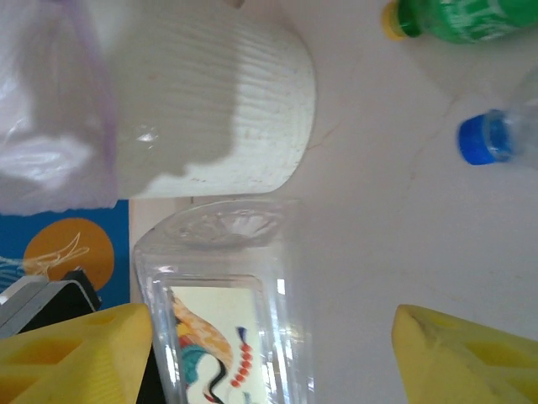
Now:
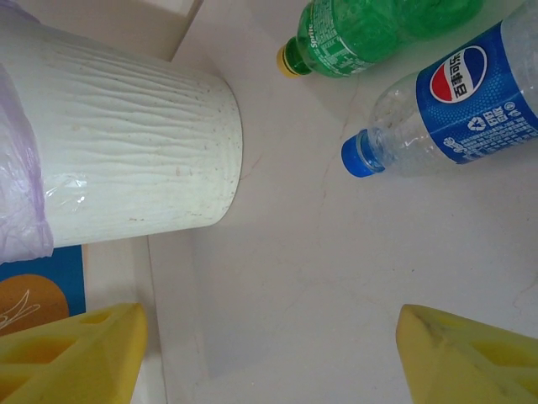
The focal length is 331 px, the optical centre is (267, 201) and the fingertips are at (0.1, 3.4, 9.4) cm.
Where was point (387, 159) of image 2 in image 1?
[527, 148]
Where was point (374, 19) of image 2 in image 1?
out of view
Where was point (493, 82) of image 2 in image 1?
out of view
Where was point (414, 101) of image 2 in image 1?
out of view
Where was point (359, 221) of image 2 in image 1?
[454, 212]
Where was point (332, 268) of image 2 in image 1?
[410, 258]
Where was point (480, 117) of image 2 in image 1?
out of view
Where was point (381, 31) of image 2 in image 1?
out of view
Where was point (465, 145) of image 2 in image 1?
out of view
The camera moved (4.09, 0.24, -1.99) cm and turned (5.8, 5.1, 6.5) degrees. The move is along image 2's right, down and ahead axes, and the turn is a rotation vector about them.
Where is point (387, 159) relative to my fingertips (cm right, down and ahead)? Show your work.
Same point in image 1: (527, 148)
Lens distortion: small
With the camera's turn undone = (527, 148) rotated by (-5.8, -5.1, -6.5) degrees = (474, 159)
Parallax in x = 474 - 387 = 87 px
Pixels from centre = 474 - 267 = 207 px
Depth = (focal length * move right - pixels from centre * move ahead) / parallax = (331 * 4.09 - 207 * (-1.99)) / 87 = (1353.79 - (-411.93)) / 87 = 1765.72 / 87 = 20.3 cm
Right of the camera = (x - centre x) * depth / focal length = (387 - 267) * 20.3 / 331 = 7.4 cm
Down from the camera = (y - centre y) * depth / focal length = (159 - 201) * 20.3 / 331 = -2.6 cm
From the fingertips = (right, down, depth) - fingertips = (7.4, -2.6, 20.3) - (0.1, 3.4, 9.4) = (7.3, -6.0, 10.9) cm
Between the fingers? no
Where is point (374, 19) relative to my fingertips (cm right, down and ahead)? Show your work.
Same point in image 1: out of view, so can't triangulate
Depth ~ 19.2 cm
Right of the camera ~ 6.3 cm
Down from the camera ~ -10.7 cm
From the fingertips = (right, down, depth) - fingertips = (6.3, -10.7, 19.2) - (0.1, 3.4, 9.4) = (6.2, -14.1, 9.8) cm
Between the fingers? no
